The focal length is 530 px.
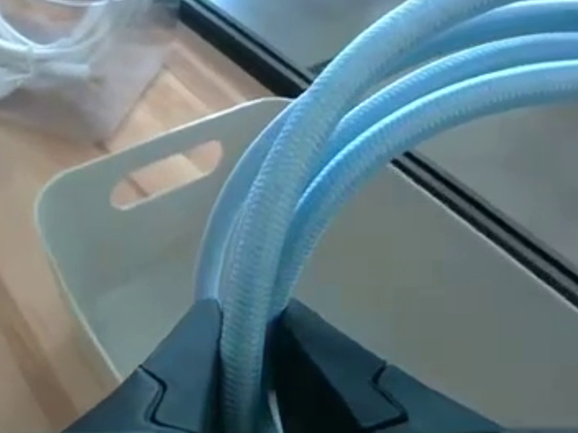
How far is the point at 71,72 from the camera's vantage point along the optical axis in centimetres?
32.2

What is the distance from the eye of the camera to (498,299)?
0.216 meters

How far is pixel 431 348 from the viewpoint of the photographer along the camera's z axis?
9.72 inches

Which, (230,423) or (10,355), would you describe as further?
(10,355)

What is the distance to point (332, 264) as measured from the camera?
0.276 meters

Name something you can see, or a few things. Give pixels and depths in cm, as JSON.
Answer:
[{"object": "bin", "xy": [161, 264], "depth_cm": 26.2}, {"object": "coil", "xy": [455, 94], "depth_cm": 10.0}]

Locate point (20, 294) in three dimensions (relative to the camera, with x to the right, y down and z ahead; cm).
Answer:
(-13.0, 3.8, 24.2)

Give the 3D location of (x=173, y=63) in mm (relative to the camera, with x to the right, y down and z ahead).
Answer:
(-89, -117, 406)

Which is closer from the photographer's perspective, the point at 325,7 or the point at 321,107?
the point at 321,107

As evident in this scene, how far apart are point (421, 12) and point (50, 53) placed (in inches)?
11.39

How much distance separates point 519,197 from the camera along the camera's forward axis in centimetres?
181.7

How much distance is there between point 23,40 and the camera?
0.327 meters

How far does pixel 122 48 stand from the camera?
0.334m

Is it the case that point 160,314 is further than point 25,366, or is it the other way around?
point 160,314

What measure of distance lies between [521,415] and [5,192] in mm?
275

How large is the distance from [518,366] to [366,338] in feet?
0.223

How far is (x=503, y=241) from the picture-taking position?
12.31 inches

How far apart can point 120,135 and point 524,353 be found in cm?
25.5
